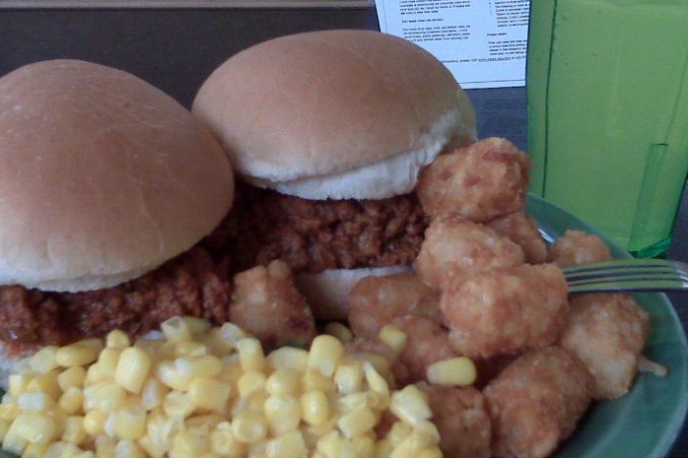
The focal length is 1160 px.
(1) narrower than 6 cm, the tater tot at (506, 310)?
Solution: Yes.
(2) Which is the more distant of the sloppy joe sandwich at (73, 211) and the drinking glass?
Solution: The drinking glass.
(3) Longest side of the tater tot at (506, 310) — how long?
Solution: 3.7 cm.
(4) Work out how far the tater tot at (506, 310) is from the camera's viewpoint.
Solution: 34.4 cm.
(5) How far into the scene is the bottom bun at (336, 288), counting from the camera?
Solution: 40.4 cm.
